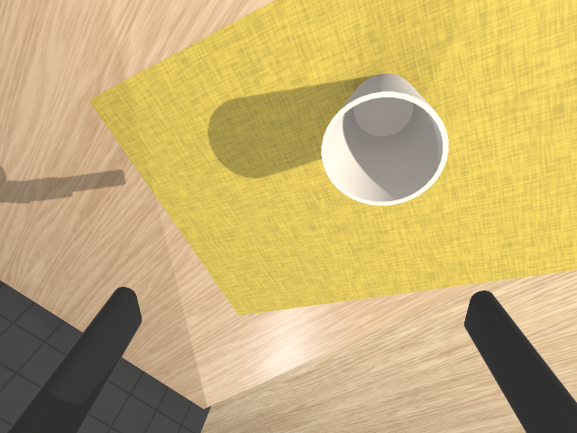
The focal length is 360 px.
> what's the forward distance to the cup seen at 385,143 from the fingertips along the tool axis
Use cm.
19.1
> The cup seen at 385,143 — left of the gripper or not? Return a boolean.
False
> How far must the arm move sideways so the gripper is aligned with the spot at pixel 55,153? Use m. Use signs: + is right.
-0.263
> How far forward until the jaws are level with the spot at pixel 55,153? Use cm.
27.7
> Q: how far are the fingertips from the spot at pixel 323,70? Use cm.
21.7
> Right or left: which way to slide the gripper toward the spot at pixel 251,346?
left
